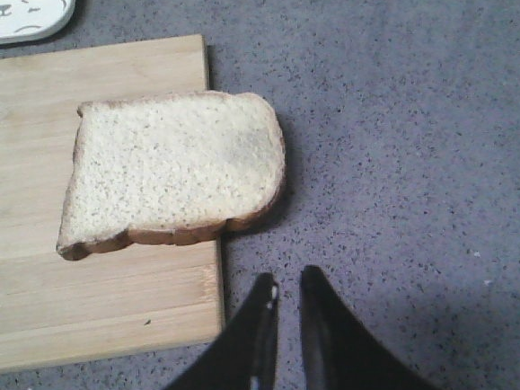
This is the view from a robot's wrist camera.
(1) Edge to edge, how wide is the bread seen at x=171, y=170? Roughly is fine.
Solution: 14 centimetres
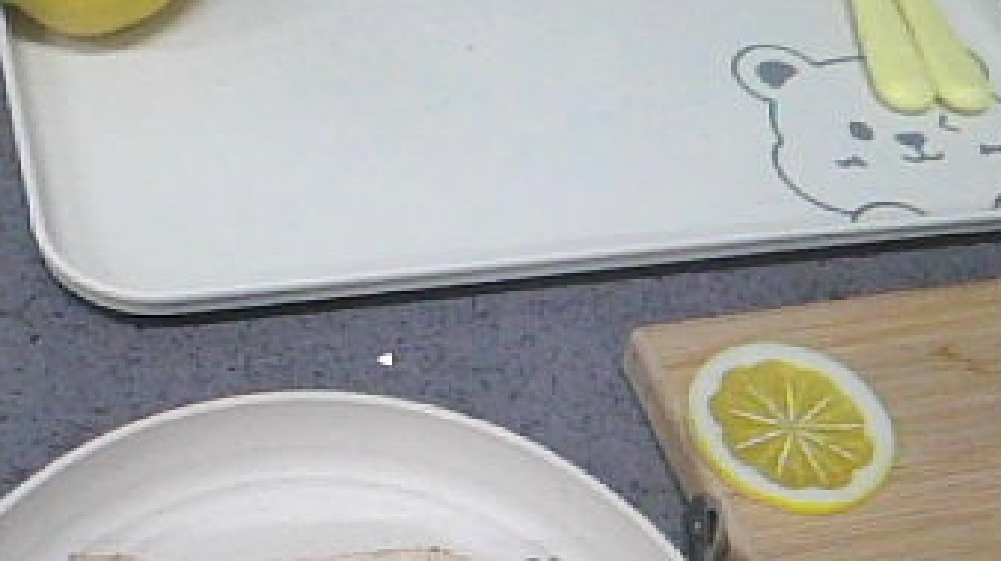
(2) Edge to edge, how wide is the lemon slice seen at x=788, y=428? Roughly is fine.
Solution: 6 centimetres
